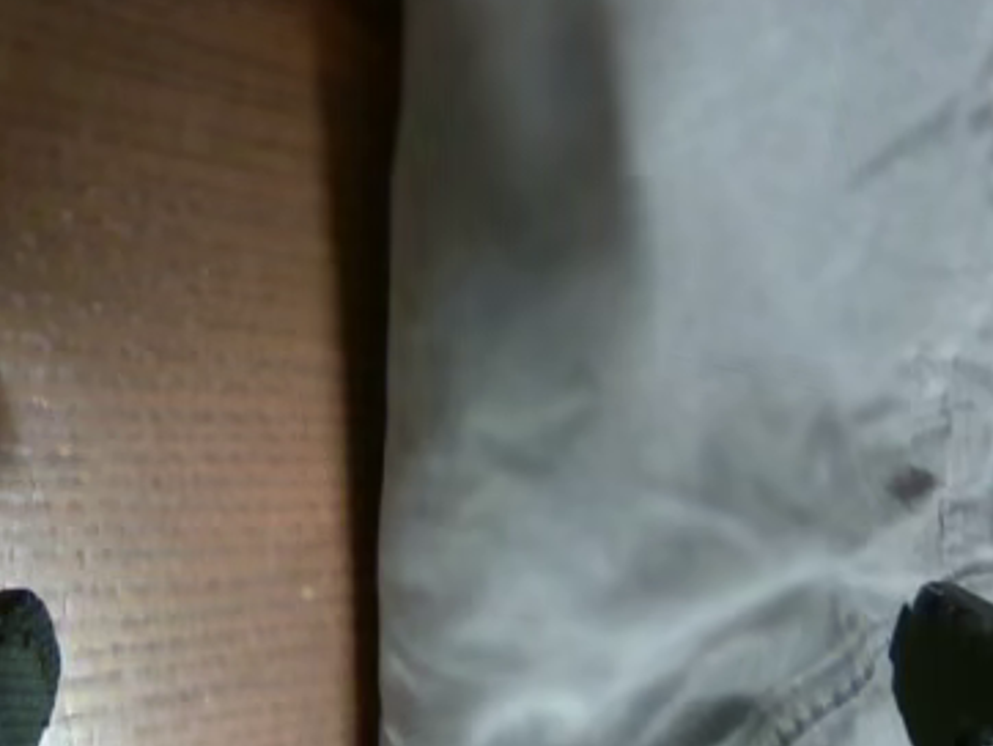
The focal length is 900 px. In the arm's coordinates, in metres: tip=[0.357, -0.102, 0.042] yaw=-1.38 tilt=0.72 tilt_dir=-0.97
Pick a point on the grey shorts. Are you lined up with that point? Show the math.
Grey shorts: pixel (810, 53)
Where the gripper would land if it went straight down: (247, 481)
Error right in the image ≈ 0.093 m
Error up in the image ≈ 0.068 m
Image right, in the arm's axes = (cos(yaw), sin(yaw)) = (cos(-1.38), sin(-1.38)) = (0.190, -0.982)
Image up, in the arm's axes = (-sin(yaw), cos(yaw)) = (0.982, 0.190)
Move = error right × image right + error up × image up = 0.093 × (0.190, -0.982) + 0.068 × (0.982, 0.190) = (0.084, -0.078) m
Goal = tip + move = (0.357, -0.102) + (0.084, -0.078) = (0.441, -0.180) m
Distance to move = √(0.084² + (-0.078)²) = 0.115 m
Lined up (within 0.02 m)? 0.115 ≥ 0.02, so no
